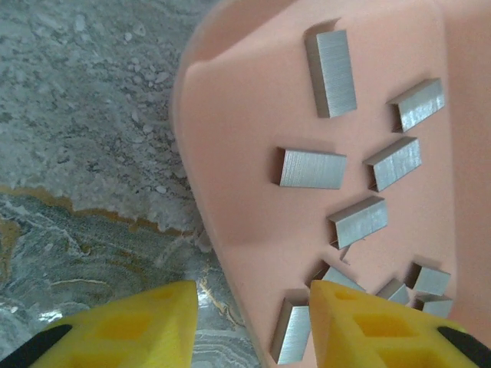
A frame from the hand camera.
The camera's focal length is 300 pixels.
- Move the end effector until it points at the salmon-orange tray at (231, 153) — how far in each direction, sideways and vertical? A rough figure will do. Reply in plain English.
- Jog 1 centimetre left and 4 centimetres up.
- What's the camera's distance to the salmon-orange tray at (231, 153)? A rough figure will do. Reply in plain English.
- It's roughly 9 centimetres from the lens.
